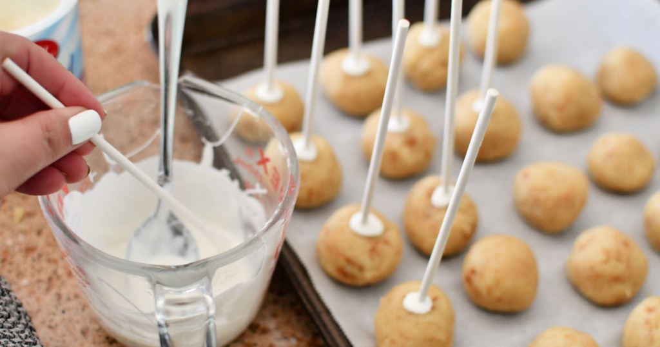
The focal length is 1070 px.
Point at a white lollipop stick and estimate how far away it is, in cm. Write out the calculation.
Pixel: (451, 210)
Edge pixels: (416, 311), (493, 89)
Size in the image = sqrt((493 - 416)^2 + (311 - 89)^2) = 235 px
True size: about 9.4 cm
Depth = focal length * true size / size in the image = 1070 * 9.4 / 235 = 42.8 cm
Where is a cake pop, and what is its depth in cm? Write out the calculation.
Pixel: (363, 226)
Edge pixels: (352, 284), (403, 20)
Size in the image = sqrt((403 - 352)^2 + (284 - 20)^2) = 269 px
True size: about 12.6 cm
Depth = focal length * true size / size in the image = 1070 * 12.6 / 269 = 50.1 cm
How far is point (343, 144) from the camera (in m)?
0.589
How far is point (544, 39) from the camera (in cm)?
66.5
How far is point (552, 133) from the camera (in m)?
0.605
